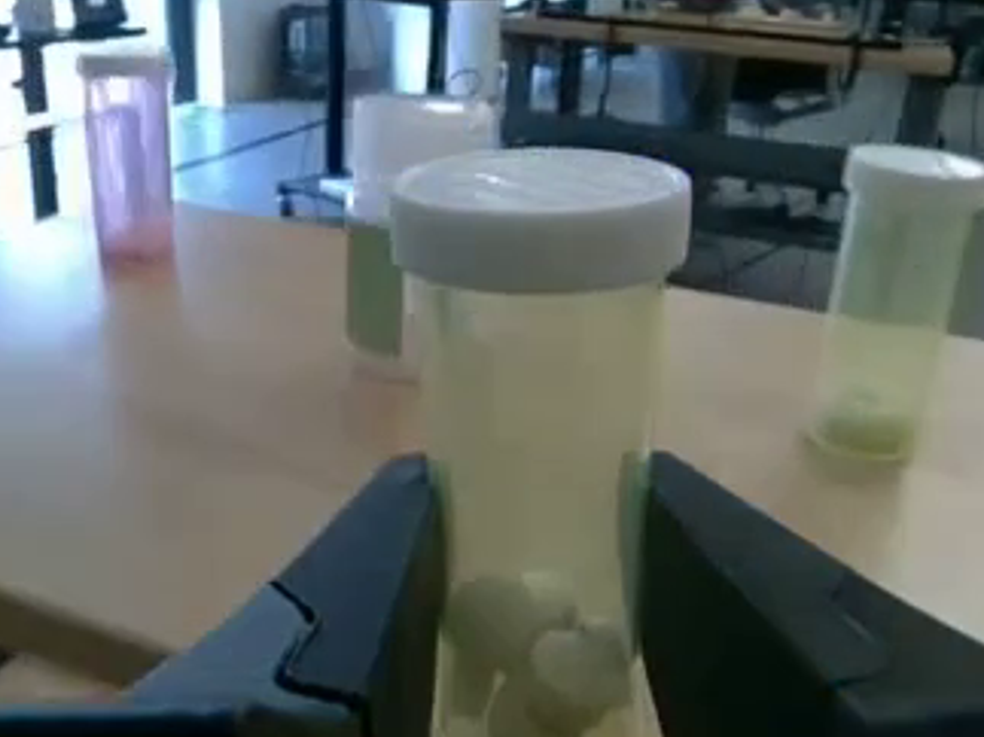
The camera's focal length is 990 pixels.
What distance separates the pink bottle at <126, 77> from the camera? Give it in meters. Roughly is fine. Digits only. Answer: 0.28
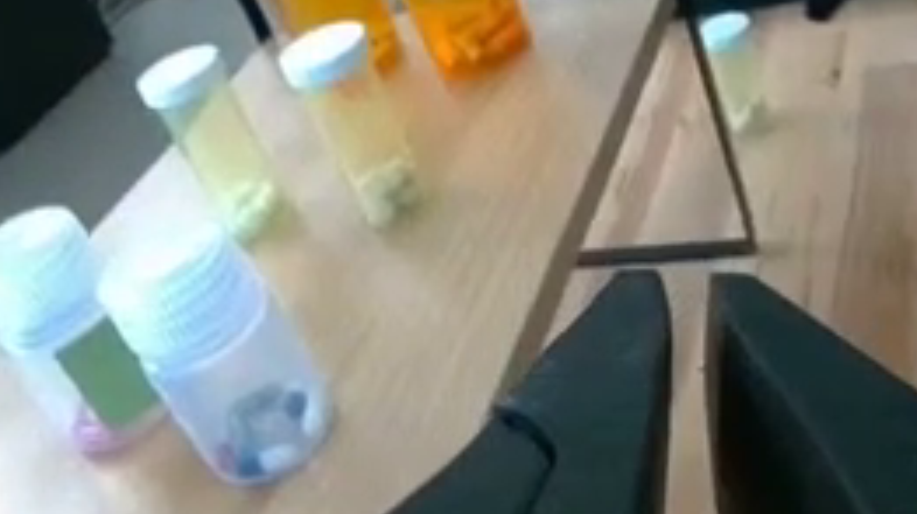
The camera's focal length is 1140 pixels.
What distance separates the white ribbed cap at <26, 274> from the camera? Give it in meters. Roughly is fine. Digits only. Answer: 0.28
